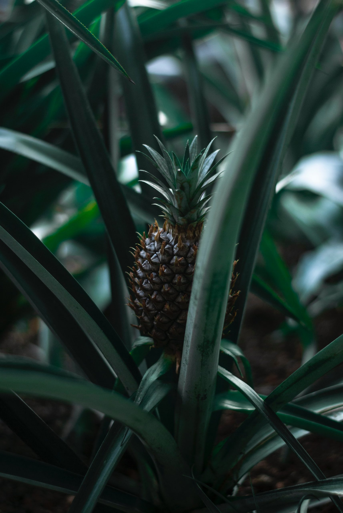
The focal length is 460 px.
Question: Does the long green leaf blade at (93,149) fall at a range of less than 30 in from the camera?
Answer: Yep

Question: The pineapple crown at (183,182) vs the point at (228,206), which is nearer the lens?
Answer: The point at (228,206)

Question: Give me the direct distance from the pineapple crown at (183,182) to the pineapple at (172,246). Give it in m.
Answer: Approximately 0.07 m

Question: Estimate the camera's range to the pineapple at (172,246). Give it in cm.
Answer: Approximately 47 cm

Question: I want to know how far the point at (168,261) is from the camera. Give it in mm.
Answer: Approximately 464 mm

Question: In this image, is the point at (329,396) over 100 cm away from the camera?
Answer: Nope

